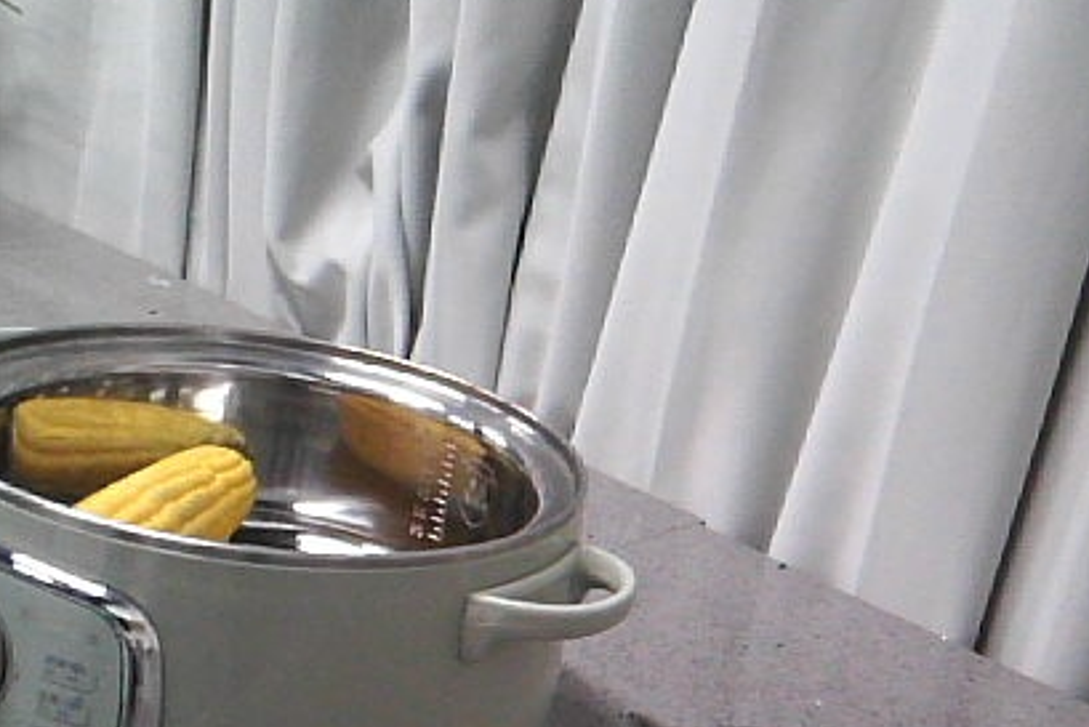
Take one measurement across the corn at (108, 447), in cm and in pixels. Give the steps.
Real span ≈ 10.1 cm
Edge pixels: (11, 447), (243, 447)
Apparent span = 243 - 11 = 232 px
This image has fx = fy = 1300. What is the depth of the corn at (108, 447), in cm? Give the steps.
Depth = focal length * real span / apparent span = 1300 * 10.1 / 232 = 56.6 cm
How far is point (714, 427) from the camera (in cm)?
88.5
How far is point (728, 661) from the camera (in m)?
0.705
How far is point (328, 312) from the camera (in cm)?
108.7
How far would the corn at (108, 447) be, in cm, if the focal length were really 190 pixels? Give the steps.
Depth = focal length * real span / apparent span = 190 * 10.1 / 232 = 8.3 cm
